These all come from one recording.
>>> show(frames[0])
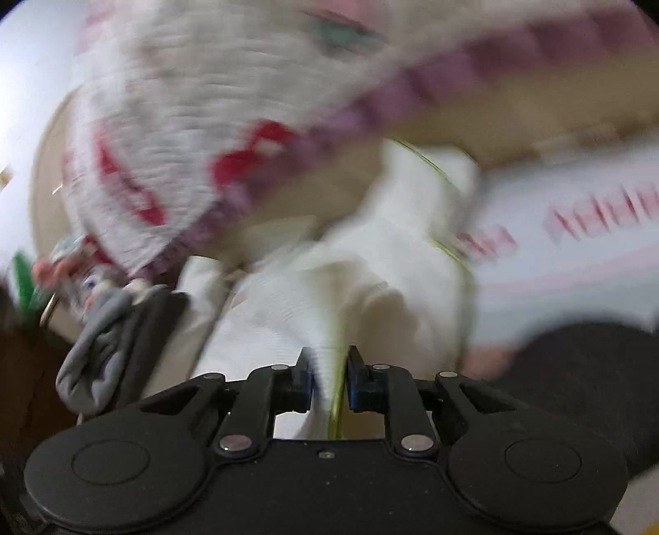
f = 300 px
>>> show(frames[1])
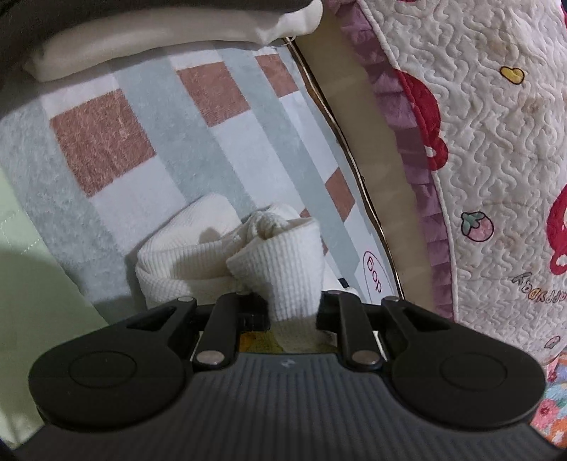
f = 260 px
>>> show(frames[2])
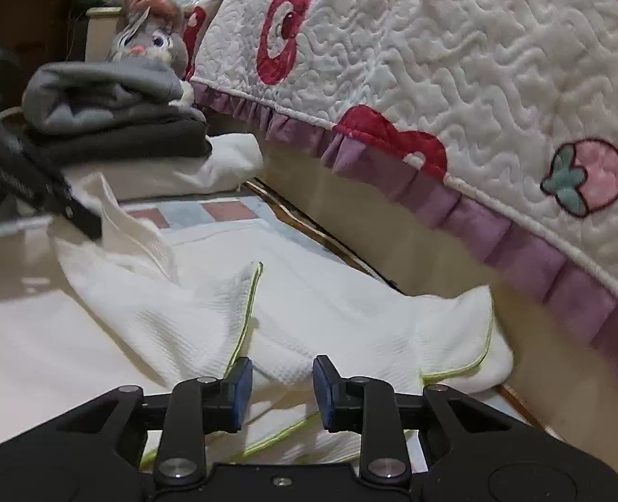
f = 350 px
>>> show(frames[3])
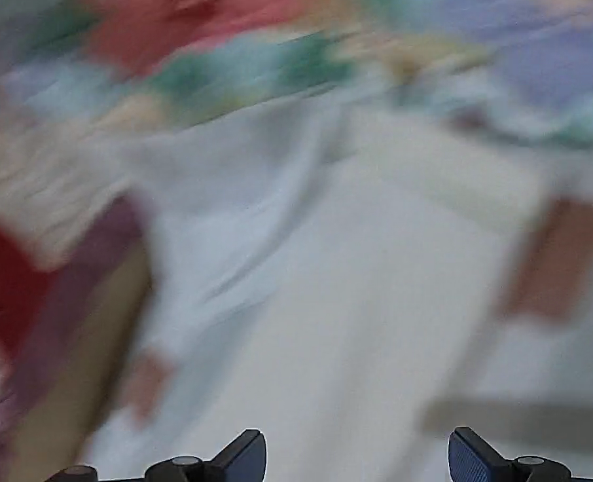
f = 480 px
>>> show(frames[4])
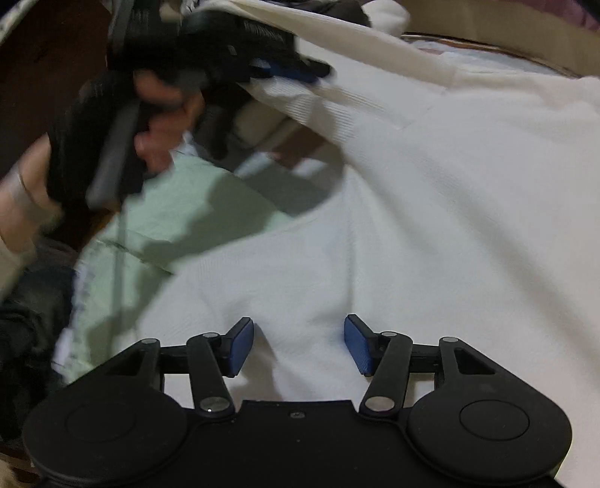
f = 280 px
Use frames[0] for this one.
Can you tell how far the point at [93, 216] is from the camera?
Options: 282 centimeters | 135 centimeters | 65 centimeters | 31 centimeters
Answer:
65 centimeters
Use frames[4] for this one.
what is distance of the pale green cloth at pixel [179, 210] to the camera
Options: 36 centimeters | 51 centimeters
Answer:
36 centimeters
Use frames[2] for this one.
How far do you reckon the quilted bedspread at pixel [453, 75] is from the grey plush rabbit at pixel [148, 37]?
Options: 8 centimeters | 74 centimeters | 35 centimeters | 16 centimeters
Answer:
74 centimeters
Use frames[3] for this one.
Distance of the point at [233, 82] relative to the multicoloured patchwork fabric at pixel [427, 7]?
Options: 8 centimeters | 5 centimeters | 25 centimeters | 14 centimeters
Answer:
14 centimeters
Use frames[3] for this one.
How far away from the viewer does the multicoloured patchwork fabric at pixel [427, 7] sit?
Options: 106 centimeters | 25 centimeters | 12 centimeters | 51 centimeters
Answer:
25 centimeters
